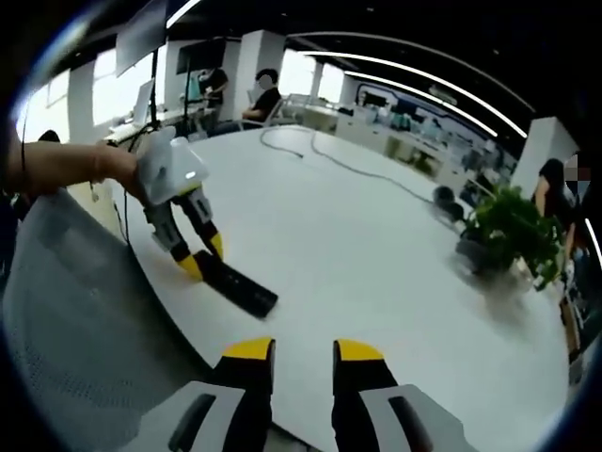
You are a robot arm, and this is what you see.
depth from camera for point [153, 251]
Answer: Depth: 28.0 cm.
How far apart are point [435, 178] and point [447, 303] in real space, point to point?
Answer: They're about 246.4 cm apart.
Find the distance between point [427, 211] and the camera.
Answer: Around 56.2 cm.
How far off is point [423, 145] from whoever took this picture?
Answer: I'd estimate 205.4 cm.
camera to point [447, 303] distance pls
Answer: Depth: 29.5 cm.
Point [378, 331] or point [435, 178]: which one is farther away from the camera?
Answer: Farther: point [435, 178]
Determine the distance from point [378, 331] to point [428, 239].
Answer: About 31.7 cm apart.
